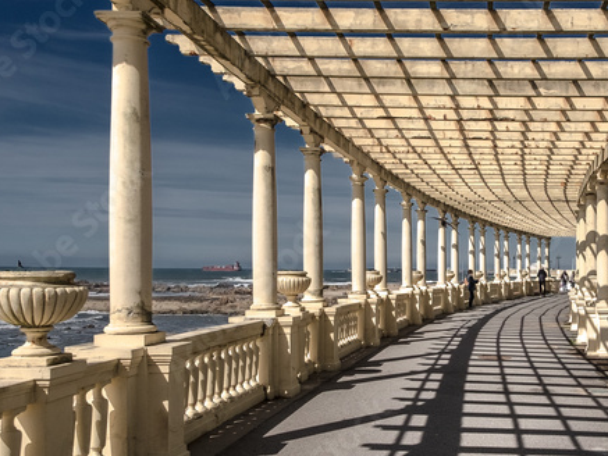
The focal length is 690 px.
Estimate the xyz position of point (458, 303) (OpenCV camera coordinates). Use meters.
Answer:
(8.30, 4.06, 36.05)

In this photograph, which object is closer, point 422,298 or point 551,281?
point 422,298

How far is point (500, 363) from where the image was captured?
15.0 m

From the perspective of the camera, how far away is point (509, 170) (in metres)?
21.7

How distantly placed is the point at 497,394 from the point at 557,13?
19.9 feet

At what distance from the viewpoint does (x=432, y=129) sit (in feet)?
51.5

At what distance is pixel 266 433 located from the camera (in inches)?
351

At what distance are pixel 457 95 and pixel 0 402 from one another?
957cm

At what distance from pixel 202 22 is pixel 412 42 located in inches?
129

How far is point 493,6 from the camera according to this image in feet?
29.4

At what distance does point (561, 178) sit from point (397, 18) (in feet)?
53.7

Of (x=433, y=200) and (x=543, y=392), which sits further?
(x=433, y=200)

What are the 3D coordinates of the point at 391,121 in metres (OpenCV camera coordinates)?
(1.98, -2.30, 15.32)

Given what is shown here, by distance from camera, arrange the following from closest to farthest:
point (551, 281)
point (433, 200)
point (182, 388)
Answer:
point (182, 388) < point (433, 200) < point (551, 281)

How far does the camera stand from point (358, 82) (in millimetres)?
12617

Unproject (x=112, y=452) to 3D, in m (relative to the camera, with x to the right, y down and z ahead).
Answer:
(-1.82, 2.17, 6.73)

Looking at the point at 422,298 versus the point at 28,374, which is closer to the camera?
the point at 28,374

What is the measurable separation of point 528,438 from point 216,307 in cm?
6089

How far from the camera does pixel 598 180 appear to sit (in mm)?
18748

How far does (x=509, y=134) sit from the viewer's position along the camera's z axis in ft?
52.8

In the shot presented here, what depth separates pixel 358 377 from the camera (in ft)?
44.5

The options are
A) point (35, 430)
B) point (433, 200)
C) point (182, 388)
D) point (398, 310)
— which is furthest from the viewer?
point (433, 200)

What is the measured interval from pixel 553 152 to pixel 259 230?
10136 millimetres
